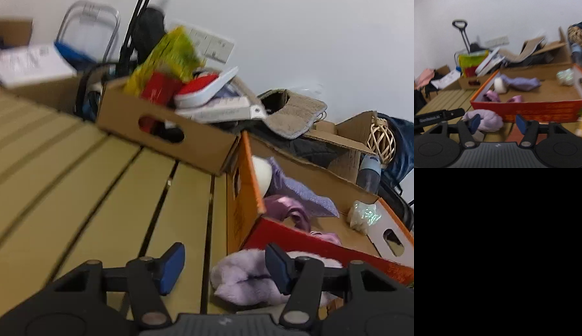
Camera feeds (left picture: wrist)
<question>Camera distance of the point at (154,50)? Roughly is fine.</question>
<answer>Depth: 12 inches.</answer>
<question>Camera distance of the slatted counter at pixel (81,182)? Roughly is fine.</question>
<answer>10 inches from the camera.</answer>
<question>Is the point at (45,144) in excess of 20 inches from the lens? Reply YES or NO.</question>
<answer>NO</answer>
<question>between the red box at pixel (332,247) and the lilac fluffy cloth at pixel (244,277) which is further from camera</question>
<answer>That would be the red box.</answer>
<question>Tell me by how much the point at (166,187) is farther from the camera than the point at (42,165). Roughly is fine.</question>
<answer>3 inches more distance.</answer>
